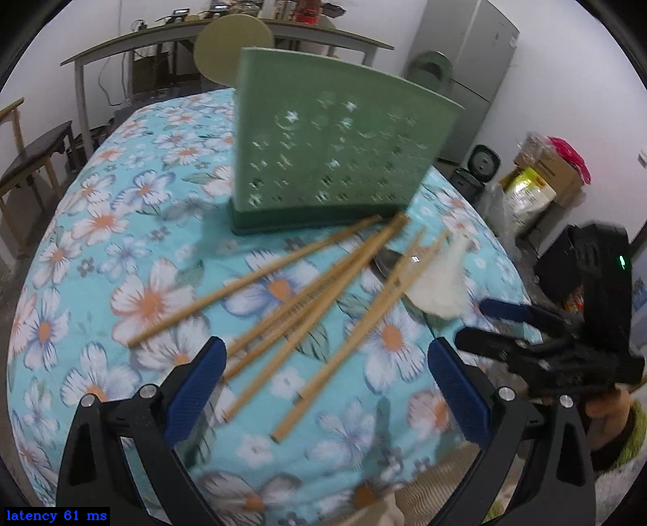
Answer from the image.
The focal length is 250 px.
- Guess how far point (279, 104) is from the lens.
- around 12.0 cm
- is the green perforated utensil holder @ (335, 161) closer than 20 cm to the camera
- yes
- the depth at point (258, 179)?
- around 16.0 cm
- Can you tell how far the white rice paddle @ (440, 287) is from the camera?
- around 20.2 cm
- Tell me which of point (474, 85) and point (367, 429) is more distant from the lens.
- point (474, 85)
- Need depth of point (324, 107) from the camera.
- around 13.1 cm
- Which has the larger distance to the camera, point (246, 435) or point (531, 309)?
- point (531, 309)
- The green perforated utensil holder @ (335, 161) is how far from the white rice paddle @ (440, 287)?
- around 13.7 cm
